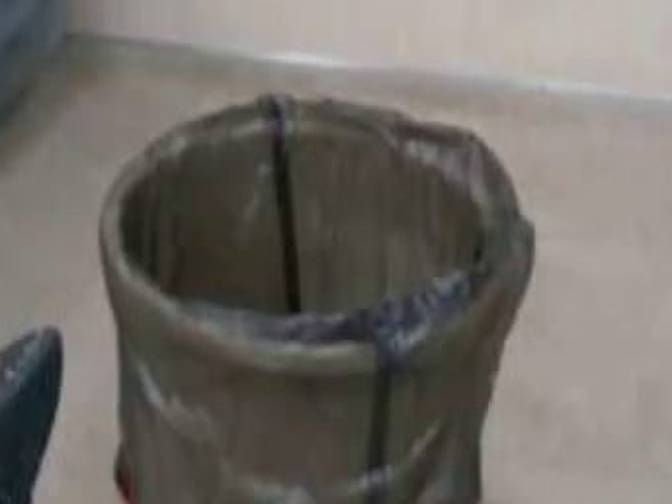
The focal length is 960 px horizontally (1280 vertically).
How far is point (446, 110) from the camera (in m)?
1.460
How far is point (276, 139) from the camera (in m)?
0.656
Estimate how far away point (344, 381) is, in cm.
47.0
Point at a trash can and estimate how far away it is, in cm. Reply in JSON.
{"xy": [303, 417], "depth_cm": 47.8}
